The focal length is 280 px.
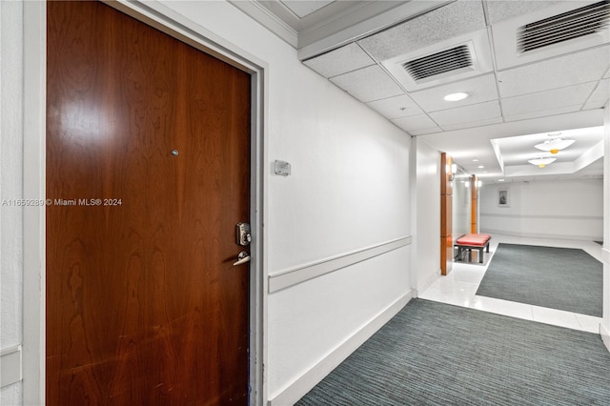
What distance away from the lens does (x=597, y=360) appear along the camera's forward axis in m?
2.70

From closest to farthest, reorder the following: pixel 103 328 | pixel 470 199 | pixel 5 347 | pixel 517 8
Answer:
pixel 5 347
pixel 103 328
pixel 517 8
pixel 470 199

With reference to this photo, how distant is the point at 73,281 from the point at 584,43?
327cm

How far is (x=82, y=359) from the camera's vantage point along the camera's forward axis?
117cm

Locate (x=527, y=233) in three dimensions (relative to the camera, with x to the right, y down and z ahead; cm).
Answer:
(1036, 144, 1306)

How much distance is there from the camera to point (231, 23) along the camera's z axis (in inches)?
65.3

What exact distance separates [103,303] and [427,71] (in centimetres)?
271

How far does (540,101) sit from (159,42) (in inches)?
138

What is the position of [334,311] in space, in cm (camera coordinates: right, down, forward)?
(27, 99, 258)

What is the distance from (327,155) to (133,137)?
1518 mm

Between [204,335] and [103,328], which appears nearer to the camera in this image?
[103,328]

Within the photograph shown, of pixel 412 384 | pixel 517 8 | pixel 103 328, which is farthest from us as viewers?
pixel 412 384

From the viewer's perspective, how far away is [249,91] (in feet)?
6.18

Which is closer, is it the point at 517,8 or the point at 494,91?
the point at 517,8

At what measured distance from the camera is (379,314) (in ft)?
11.1

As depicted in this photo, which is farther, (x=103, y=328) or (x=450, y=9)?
(x=450, y=9)

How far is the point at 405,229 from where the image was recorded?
4246mm

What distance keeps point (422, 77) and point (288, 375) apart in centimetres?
267

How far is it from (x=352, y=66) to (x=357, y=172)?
1.06 meters

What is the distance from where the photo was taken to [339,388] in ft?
7.48

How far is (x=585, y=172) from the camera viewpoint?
9250 millimetres

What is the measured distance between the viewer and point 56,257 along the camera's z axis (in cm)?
111

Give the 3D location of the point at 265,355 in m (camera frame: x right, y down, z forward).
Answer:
(-0.26, 1.01, 1.87)
